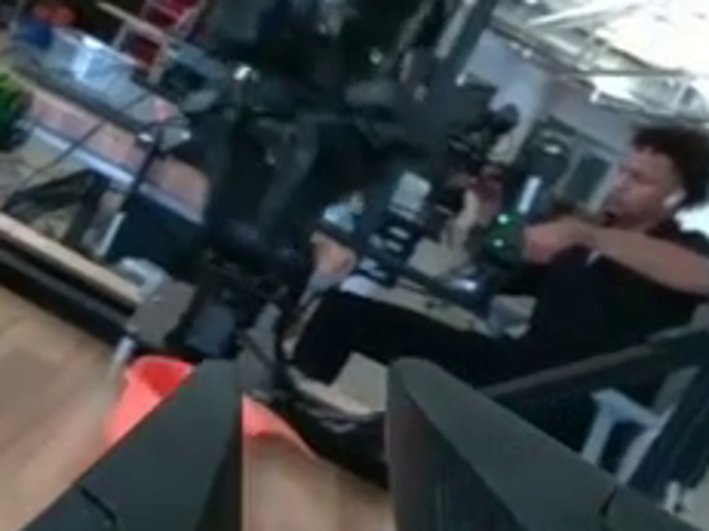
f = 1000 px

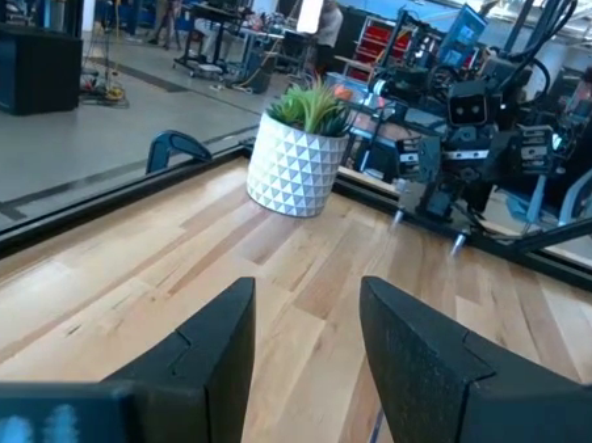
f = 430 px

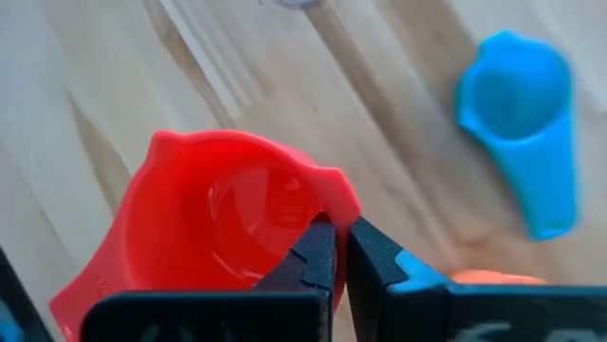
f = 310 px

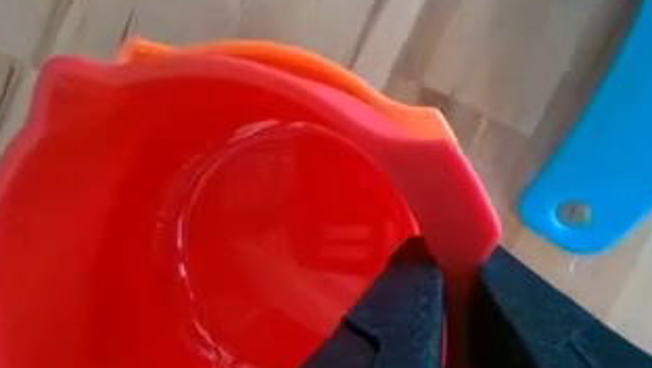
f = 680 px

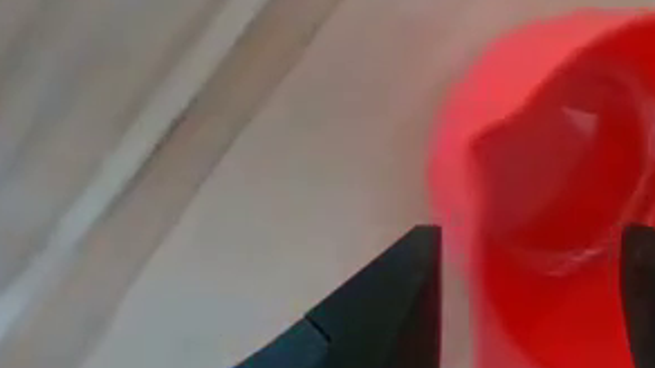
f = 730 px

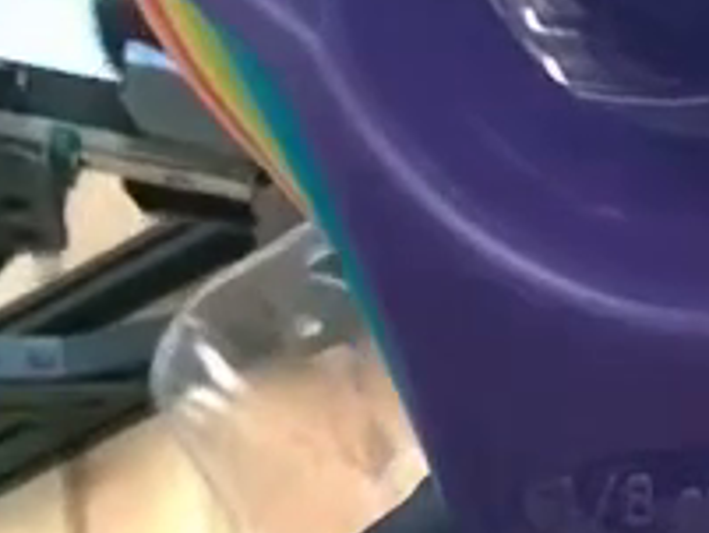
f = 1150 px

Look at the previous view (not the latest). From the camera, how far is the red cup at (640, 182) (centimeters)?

16.7 cm

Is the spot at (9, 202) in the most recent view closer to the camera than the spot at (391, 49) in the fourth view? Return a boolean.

False

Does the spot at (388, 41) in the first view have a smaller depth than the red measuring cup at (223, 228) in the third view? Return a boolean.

False

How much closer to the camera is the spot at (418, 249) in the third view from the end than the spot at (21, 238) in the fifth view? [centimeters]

6.9 cm

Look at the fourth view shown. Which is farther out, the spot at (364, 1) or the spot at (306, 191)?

The spot at (364, 1)

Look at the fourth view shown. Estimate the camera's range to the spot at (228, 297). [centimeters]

14.3 cm

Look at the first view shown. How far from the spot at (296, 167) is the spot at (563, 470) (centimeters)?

50.0 cm

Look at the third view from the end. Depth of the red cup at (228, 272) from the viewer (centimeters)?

14.2 cm

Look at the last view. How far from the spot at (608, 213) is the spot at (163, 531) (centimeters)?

39.7 cm

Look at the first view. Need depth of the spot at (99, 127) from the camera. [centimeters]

180.5 cm

